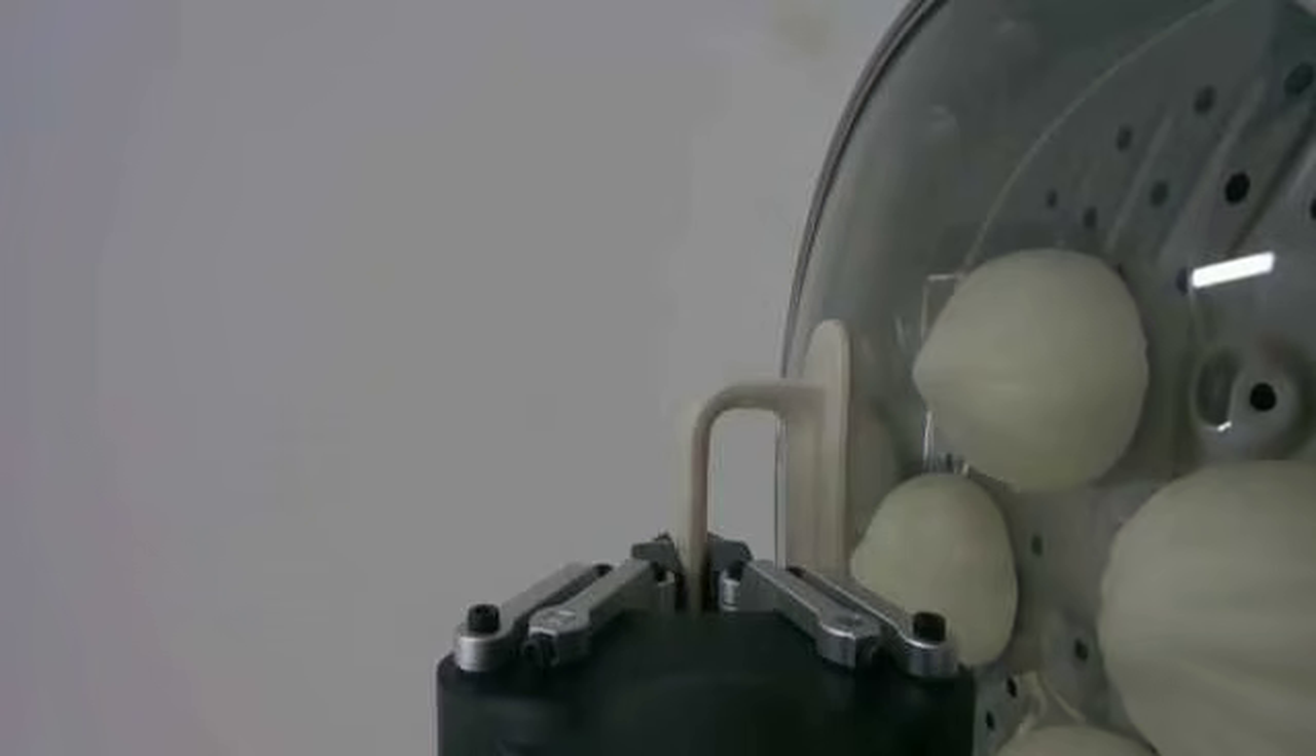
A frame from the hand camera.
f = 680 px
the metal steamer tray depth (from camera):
19.5 cm
